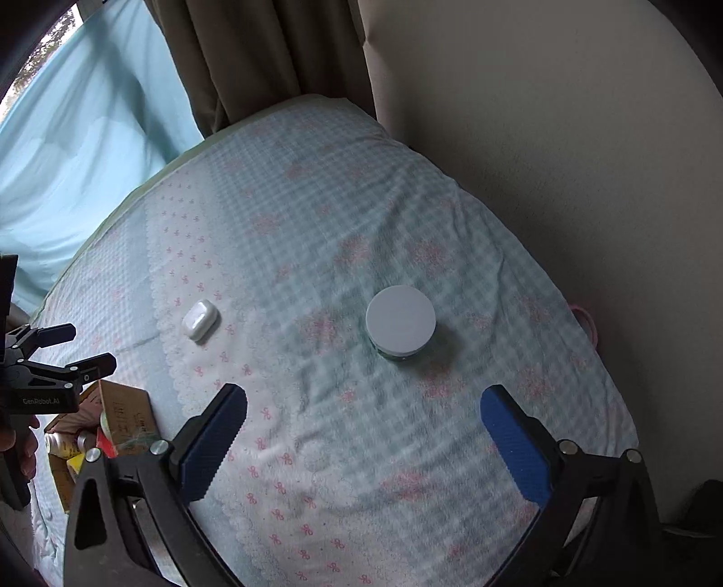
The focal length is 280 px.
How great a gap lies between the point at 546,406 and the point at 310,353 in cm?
27.8

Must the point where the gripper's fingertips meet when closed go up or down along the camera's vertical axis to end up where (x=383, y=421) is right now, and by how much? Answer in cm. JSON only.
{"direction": "down", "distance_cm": 8.2}

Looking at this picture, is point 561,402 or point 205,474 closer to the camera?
point 205,474

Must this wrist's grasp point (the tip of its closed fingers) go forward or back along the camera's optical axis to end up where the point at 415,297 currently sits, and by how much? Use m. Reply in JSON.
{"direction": "forward", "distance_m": 0.133}

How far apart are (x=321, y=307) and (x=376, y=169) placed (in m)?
0.237

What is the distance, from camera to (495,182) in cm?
45.6

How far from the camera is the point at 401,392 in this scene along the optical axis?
276mm

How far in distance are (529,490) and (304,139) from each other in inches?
21.78

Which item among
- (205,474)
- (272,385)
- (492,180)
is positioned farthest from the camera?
(492,180)

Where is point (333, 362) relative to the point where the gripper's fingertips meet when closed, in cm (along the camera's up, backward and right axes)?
(-2.5, -16.9, -3.1)

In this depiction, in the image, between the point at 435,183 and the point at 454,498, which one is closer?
the point at 454,498

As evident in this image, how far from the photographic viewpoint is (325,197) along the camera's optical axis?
379 millimetres

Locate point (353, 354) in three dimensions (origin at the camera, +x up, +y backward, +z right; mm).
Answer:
(-52, -297, -9)

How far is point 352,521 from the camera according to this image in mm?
230

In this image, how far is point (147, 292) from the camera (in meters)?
0.365

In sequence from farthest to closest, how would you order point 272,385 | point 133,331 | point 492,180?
point 492,180 → point 133,331 → point 272,385

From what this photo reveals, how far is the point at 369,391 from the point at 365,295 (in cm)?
10.8

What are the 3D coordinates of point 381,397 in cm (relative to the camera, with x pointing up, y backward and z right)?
(-9.5, -27.7, 2.1)

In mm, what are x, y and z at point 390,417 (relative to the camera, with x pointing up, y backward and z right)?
(-115, -268, 30)

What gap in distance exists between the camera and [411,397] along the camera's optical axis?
0.895 feet

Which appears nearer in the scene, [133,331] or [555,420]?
[555,420]

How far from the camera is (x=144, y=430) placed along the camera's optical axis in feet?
0.852

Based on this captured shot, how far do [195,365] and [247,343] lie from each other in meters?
0.088

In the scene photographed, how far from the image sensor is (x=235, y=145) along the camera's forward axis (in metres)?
0.466

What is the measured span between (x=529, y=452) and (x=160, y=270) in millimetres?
511

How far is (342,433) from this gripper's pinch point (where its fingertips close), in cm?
17.2

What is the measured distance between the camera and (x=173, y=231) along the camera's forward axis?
40.4 cm
